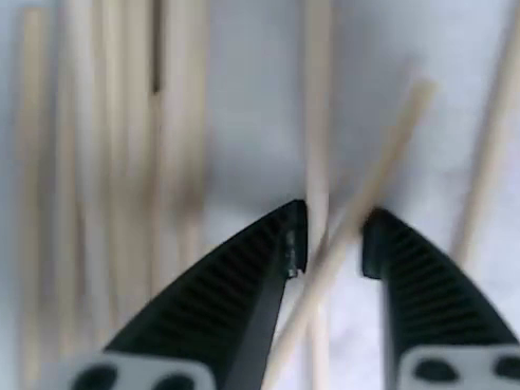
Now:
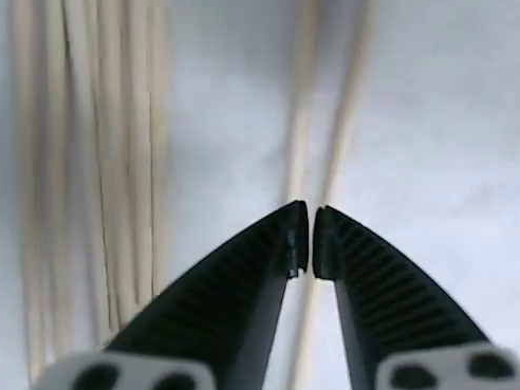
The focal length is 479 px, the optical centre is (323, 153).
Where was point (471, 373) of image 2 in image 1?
on the gripper
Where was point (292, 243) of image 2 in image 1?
on the gripper
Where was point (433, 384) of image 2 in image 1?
on the gripper
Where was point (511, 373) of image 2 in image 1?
on the gripper
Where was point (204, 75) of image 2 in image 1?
hidden
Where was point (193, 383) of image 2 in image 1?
on the gripper
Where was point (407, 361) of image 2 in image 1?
on the gripper
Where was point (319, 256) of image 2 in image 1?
on the gripper
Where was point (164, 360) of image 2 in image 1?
on the gripper
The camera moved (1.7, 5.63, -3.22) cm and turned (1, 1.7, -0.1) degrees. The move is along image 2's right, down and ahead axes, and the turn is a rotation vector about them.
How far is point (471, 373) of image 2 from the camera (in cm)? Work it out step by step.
Same point in image 1: it moves with the camera, so can't triangulate
Depth: about 7.5 cm
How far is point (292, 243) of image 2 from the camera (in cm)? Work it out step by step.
Same point in image 1: it moves with the camera, so can't triangulate
Depth: about 12.4 cm
